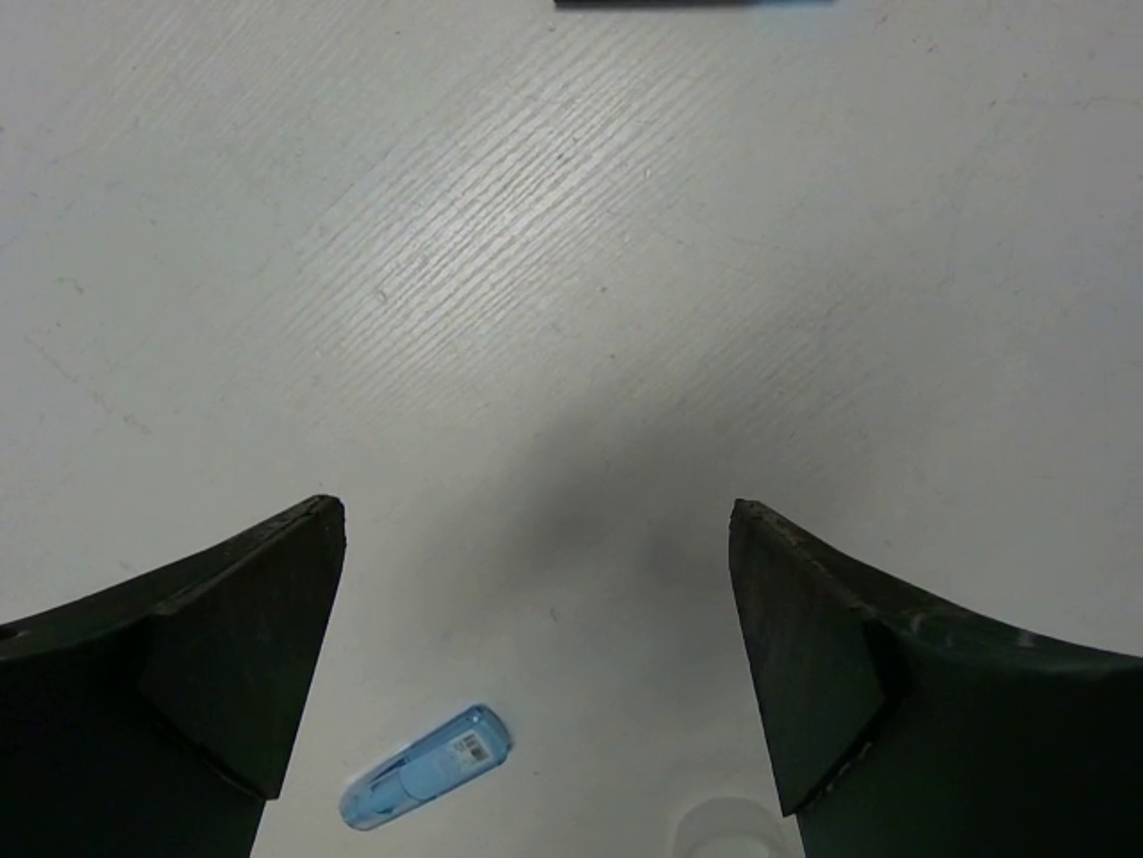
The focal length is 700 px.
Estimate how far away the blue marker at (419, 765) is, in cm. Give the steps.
Physical span ~ 2.5 cm
Opposite edges: (408, 747), (438, 796)
Apparent span = sqrt((438 - 408)**2 + (796 - 747)**2) = 57 px
Depth = focal length * physical span / apparent span = 700 * 2.5 / 57 = 30.7 cm
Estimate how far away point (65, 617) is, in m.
0.083
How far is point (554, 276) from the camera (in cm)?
28.0
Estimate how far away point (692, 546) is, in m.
0.297
